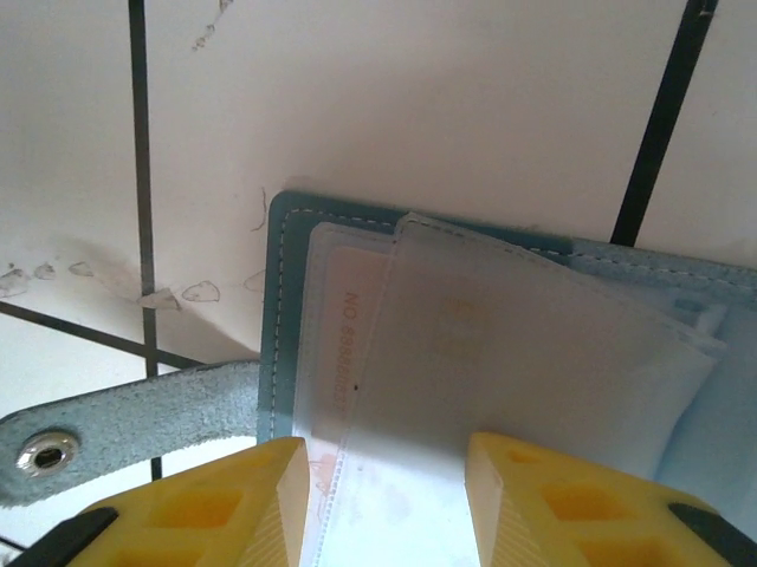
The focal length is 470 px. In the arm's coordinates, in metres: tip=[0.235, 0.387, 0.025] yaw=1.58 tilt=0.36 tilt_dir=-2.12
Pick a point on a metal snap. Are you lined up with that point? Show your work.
Metal snap: pixel (49, 451)
Spot straight below the gripper: (397, 443)
Error right in the image ≈ -0.062 m
Error up in the image ≈ 0.006 m
Image right, in the arm's axes = (cos(yaw), sin(yaw)) = (cos(1.58), sin(1.58)) = (-0.009, 1.000)
Image up, in the arm's axes = (-sin(yaw), cos(yaw)) = (-1.000, -0.009)
Move = error right * image right + error up * image up = -0.062 * (-0.009, 1.000) + 0.006 * (-1.000, -0.009) = (-0.005, -0.062) m
New position = tip + move = (0.235, 0.387) + (-0.005, -0.062) = (0.230, 0.325) m
Distance to move = sqrt((-0.005)^2 + (-0.062)^2) = 0.062 m
Lined up (within 0.02 m)? 0.062 >= 0.02, so no
